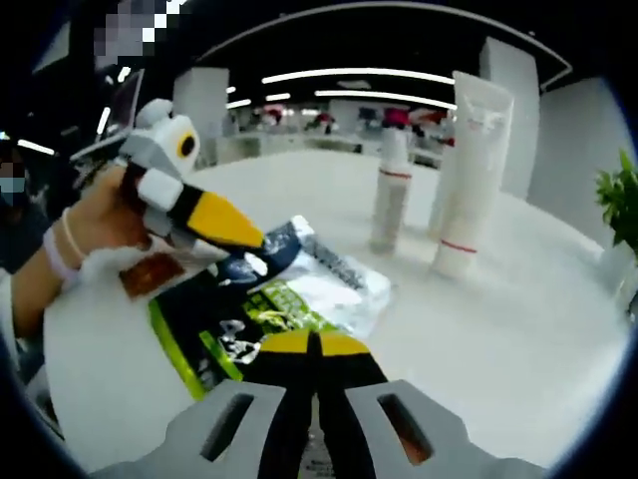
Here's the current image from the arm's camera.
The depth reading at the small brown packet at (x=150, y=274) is 15.3 centimeters.
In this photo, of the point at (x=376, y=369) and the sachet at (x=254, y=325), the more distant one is the sachet at (x=254, y=325).
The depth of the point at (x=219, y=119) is 350.0 centimeters.
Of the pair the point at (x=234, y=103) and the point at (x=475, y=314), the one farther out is the point at (x=234, y=103).
